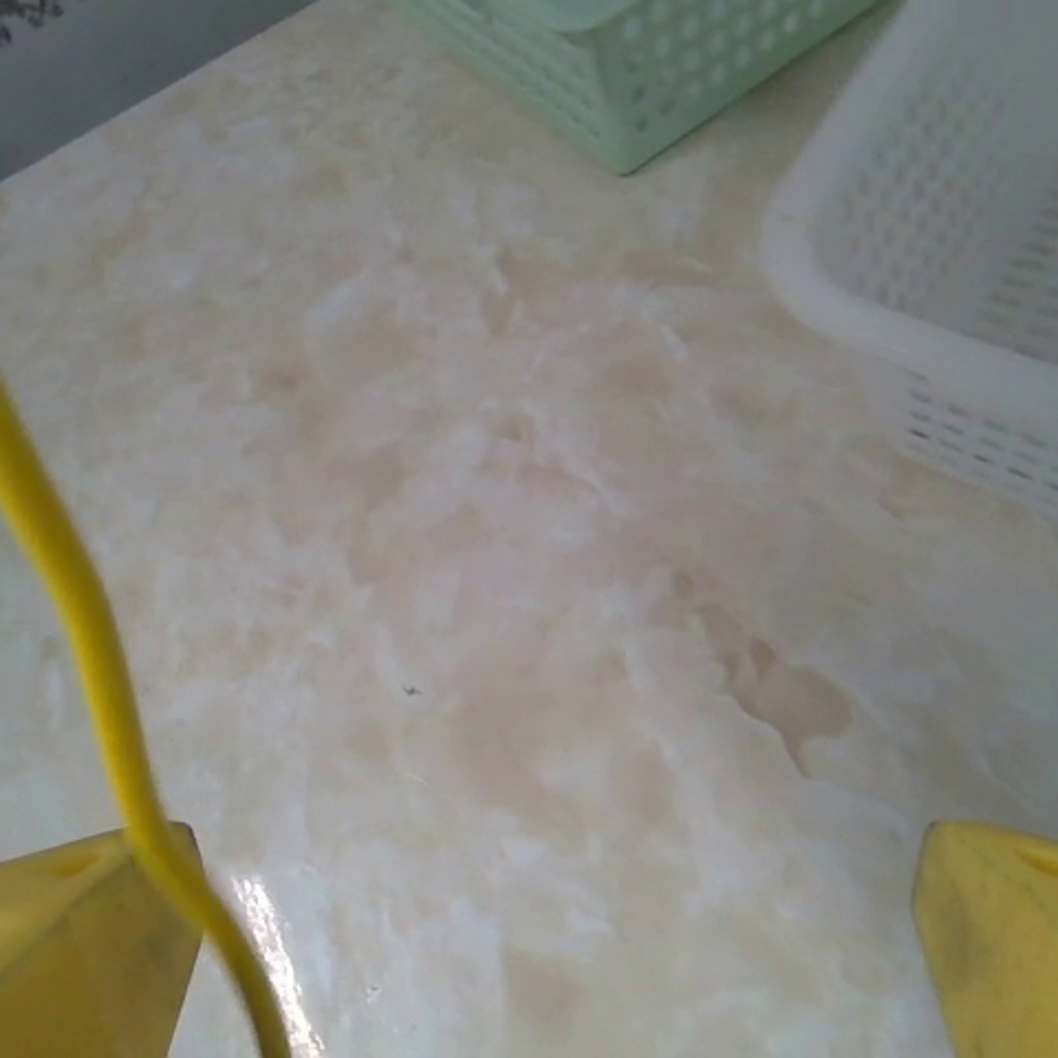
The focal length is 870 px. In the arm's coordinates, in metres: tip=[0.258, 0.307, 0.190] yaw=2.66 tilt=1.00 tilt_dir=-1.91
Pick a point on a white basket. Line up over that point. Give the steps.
White basket: at (1019, 214)
Going straight down, the gripper lands at: (694, 979)
Gap right in the picture ≈ 0.149 m
Gap up in the picture ≈ 0.259 m
Picture right, in the arm's axes = (cos(yaw), sin(yaw)) = (cos(2.66), sin(2.66)) = (-0.886, 0.463)
Picture up, in the arm's axes = (-sin(yaw), cos(yaw)) = (-0.463, -0.886)
Move = gap right × picture right + gap up × picture up = 0.149 × (-0.886, 0.463) + 0.259 × (-0.463, -0.886) = (-0.252, -0.160) m
New position = tip + move = (0.258, 0.307) + (-0.252, -0.160) = (0.006, 0.147) m
Distance to move = √((-0.252)² + (-0.160)²) = 0.299 m
Lined up before the move (within 0.02 m)? 0.299 ≥ 0.02, so no
